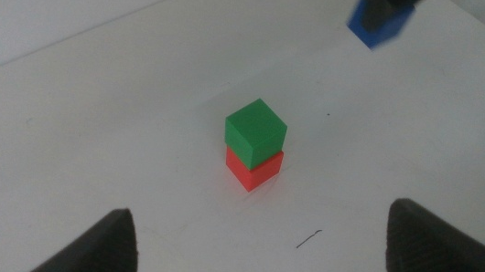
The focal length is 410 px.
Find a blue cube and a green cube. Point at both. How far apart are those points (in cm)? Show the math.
Blue cube: at (373, 38), depth ≈ 47.6 cm
Green cube: at (255, 127), depth ≈ 45.0 cm
Difference in the image plane ≈ 17.0 cm
Depth difference = 47.6 − 45.0 = 2.6 cm
Straight-line distance = √(difference in the image plane² + depth difference²) = √(17.0² + 2.6²) = 17.2 cm
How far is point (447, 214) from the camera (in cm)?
52.2
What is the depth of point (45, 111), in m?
0.586
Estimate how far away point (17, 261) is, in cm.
46.6
